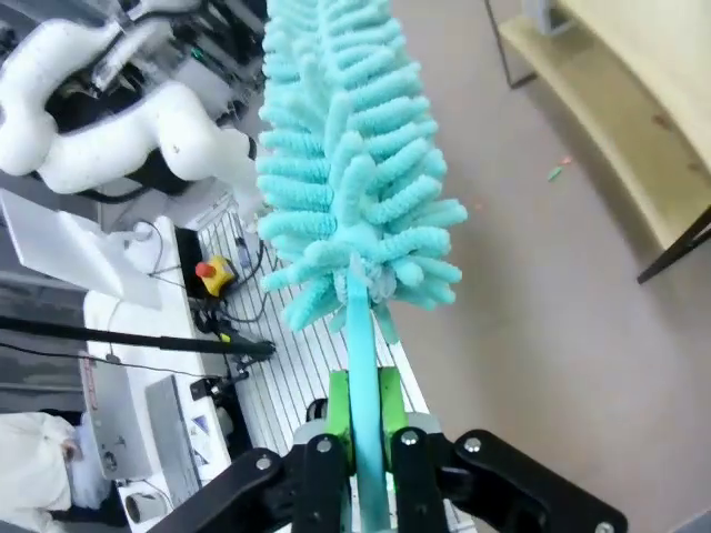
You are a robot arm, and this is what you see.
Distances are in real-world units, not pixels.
Input: Judging from the image, how far is the spot at pixel column 499, row 341 from the spot at pixel column 589, row 355?
Output: 14.5 cm
Input: What distance separates the spot at pixel column 683, row 255 from the camera?
Output: 43.6 cm
Input: Distance of the spot at pixel column 317, row 460 from the lens?
Output: 9.9 cm
Input: Estimate the distance from the camera to the spot at pixel column 626, row 139.
Output: 50.5 cm
Input: Which is the more distant of the spot at pixel column 249, row 327 and the spot at pixel column 417, row 355?
Output: The spot at pixel column 249, row 327
Input: I'd like to know which is nearer the camera: the spot at pixel column 499, row 341 or the spot at pixel column 589, row 355.
Output: The spot at pixel column 589, row 355
Input: What is the true 3D distance from the spot at pixel column 683, row 255 to the spot at pixel column 249, row 327?
Output: 89.9 cm
